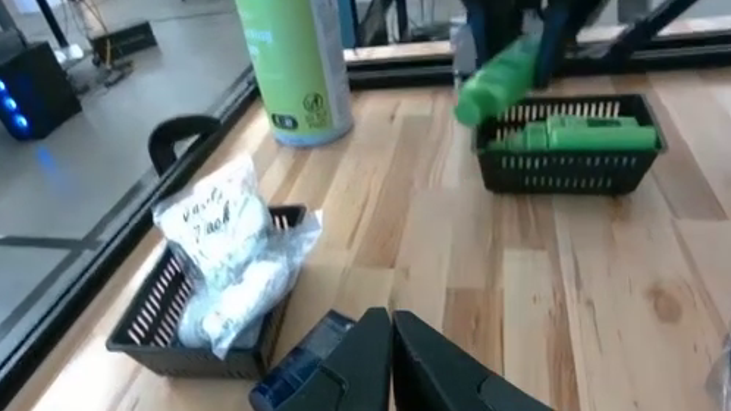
So how long's the bottle, in centimeters? A rough figure will do. Answer in a sentence.

It comes to about 7 centimeters.

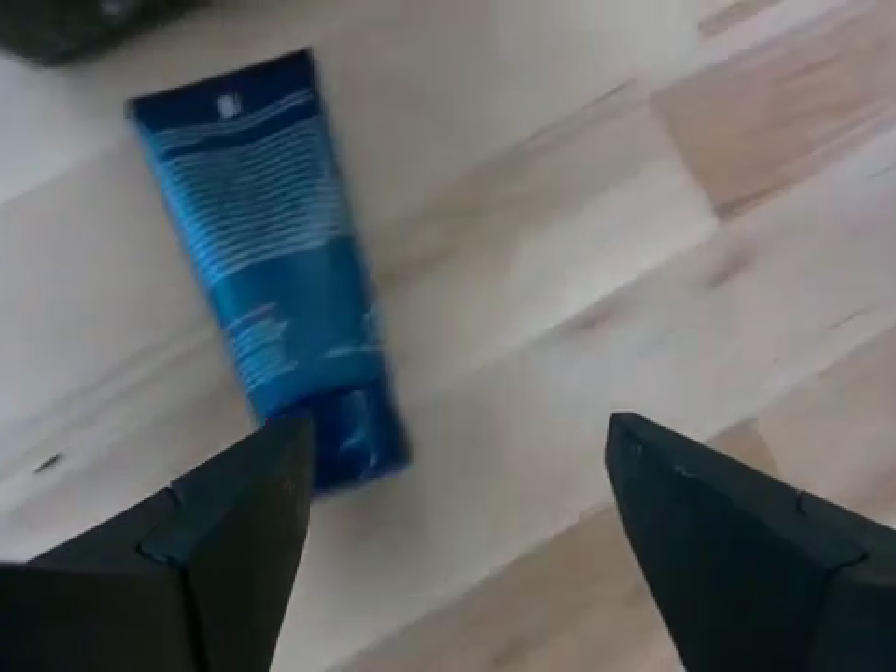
So how long's the blue tube, in centimeters? A rough figure will do. Answer in a sentence.

It comes to about 10 centimeters.

